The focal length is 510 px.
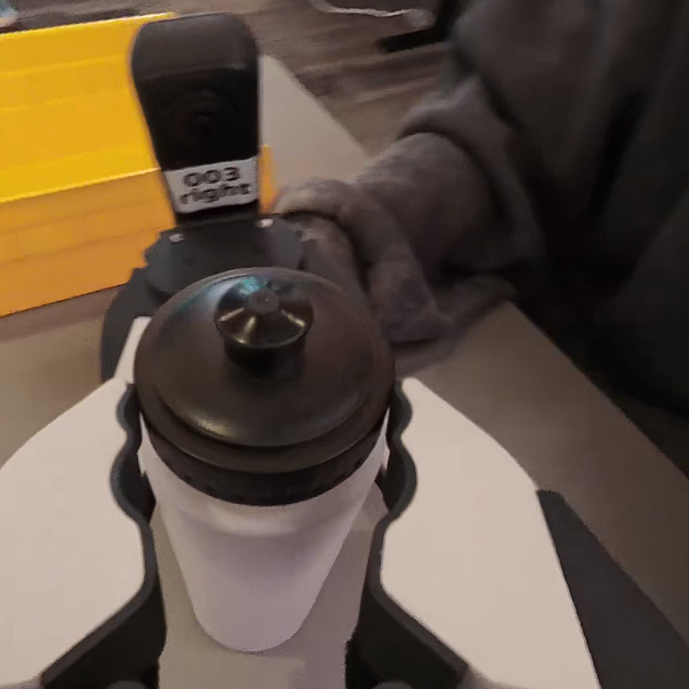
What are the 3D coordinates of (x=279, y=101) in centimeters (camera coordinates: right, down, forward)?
(-7.9, -26.6, 61.6)

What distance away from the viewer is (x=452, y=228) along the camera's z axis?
432mm

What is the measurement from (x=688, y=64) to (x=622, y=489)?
0.915ft

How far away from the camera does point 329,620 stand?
277 mm

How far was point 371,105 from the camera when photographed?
6.603 ft

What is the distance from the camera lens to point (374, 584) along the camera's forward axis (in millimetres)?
69

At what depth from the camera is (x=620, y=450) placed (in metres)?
0.392

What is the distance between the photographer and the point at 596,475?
37.6 cm

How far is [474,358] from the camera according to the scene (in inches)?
16.70

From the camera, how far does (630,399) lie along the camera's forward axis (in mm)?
487

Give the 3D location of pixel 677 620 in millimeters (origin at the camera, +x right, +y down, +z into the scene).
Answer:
(197, 168, 319)

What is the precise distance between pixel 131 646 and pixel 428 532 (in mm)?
47

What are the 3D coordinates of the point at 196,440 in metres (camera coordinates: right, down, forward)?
(-0.034, 0.022, 0.109)

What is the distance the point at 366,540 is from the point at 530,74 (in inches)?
14.88

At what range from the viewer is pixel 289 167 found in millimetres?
544
